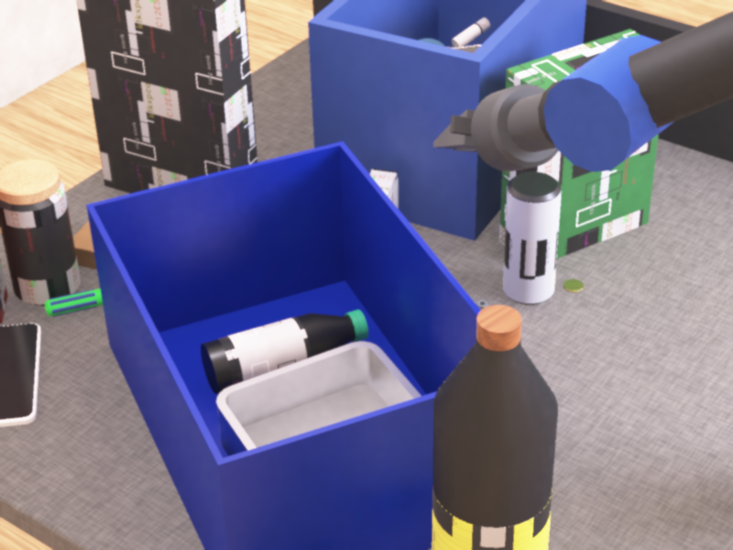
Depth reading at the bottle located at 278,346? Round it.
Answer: 1.4 meters
